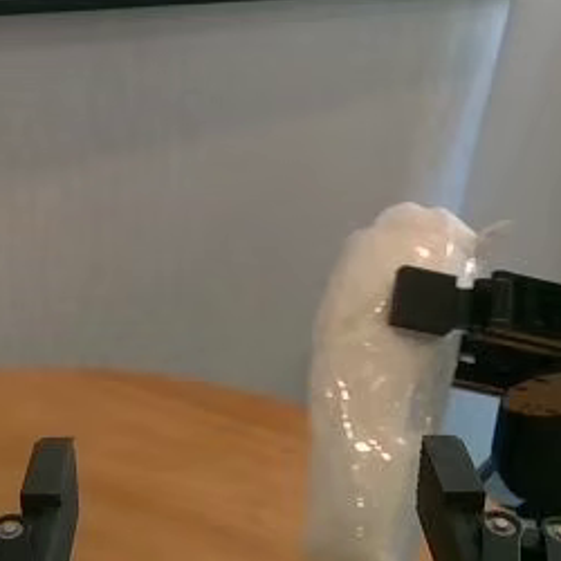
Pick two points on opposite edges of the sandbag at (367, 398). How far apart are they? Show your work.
Actual span ~ 4.1 cm
Endpoints: (311, 387), (443, 413)
Apparent span = sqrt((443 - 311)**2 + (413 - 387)**2) = 135 px
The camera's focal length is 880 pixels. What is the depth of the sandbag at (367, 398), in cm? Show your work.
Depth = focal length * actual span / apparent span = 880 * 4.1 / 135 = 26.7 cm
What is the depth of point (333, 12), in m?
0.91
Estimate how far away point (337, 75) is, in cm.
95.4
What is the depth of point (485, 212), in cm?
130.7
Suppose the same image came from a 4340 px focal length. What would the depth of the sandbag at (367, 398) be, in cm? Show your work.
Depth = focal length * actual span / apparent span = 4340 * 4.1 / 135 = 131.8 cm
